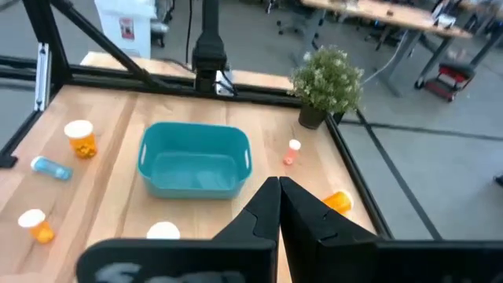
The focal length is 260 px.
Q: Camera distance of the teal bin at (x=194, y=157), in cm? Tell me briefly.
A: The distance from the camera to the teal bin at (x=194, y=157) is 56.3cm.
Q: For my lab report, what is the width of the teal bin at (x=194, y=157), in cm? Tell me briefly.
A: The teal bin at (x=194, y=157) is approximately 20.9cm in width.
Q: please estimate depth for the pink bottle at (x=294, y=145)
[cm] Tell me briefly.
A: The pink bottle at (x=294, y=145) lies at roughly 57.4cm from the camera.
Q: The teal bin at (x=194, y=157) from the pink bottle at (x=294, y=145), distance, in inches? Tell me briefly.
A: The Euclidean distance from the teal bin at (x=194, y=157) to the pink bottle at (x=294, y=145) measures 8.8in.
